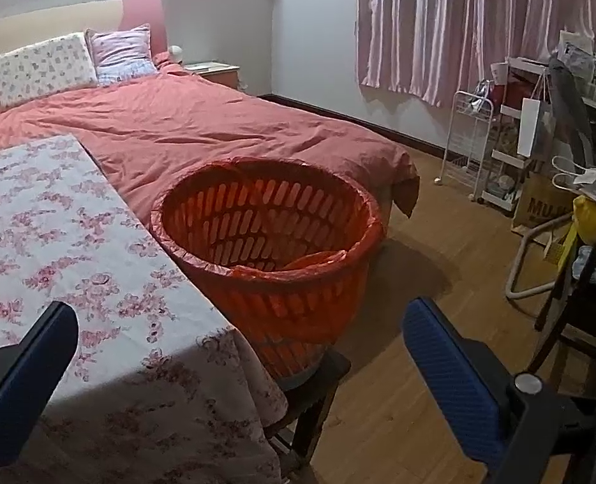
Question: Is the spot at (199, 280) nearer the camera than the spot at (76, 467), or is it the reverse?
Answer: spot at (76, 467)

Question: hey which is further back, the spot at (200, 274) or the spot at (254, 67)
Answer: spot at (254, 67)

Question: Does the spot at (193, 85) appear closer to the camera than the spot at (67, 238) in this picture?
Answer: no

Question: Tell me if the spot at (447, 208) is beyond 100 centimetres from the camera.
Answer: yes

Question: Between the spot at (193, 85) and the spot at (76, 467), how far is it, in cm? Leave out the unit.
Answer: 205.1

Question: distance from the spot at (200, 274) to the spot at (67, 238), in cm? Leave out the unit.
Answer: 14.9

